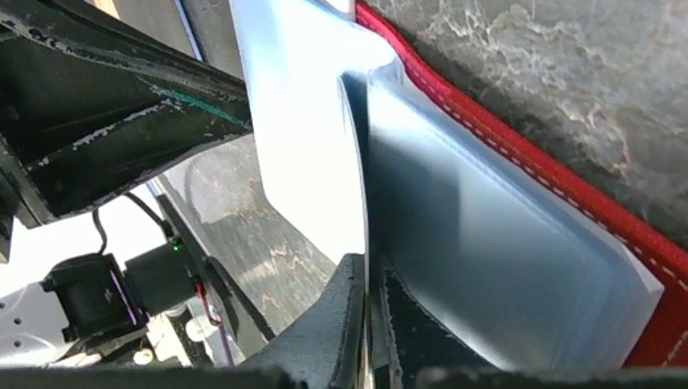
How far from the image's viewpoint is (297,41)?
14.9 cm

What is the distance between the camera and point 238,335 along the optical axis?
0.535 meters

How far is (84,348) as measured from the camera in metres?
0.510

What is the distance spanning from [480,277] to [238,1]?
104 millimetres

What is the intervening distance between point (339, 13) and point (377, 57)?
1.6cm

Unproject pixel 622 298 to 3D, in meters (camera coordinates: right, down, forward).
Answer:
(0.042, 0.016, 0.084)

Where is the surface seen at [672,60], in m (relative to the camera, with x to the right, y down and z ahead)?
(0.042, -0.017, 0.070)

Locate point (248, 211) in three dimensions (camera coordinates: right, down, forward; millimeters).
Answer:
(-53, 9, 323)

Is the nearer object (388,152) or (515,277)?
(515,277)

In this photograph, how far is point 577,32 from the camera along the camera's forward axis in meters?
0.081

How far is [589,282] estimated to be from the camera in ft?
0.289

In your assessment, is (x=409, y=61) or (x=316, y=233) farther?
(x=316, y=233)

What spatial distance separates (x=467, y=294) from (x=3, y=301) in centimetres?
47.7

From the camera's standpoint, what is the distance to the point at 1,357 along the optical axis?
458mm

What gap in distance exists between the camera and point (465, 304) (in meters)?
0.123

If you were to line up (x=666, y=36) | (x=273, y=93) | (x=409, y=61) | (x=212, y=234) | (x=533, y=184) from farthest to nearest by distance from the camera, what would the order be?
(x=212, y=234) → (x=273, y=93) → (x=409, y=61) → (x=533, y=184) → (x=666, y=36)

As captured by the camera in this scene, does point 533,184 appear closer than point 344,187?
Yes

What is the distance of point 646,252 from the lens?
81 millimetres

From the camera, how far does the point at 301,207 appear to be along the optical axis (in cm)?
19.2

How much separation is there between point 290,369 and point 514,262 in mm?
48

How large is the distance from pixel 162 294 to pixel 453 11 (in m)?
0.516

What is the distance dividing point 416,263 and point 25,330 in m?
0.452

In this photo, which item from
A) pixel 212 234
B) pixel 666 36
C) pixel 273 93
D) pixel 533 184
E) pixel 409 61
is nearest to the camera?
pixel 666 36
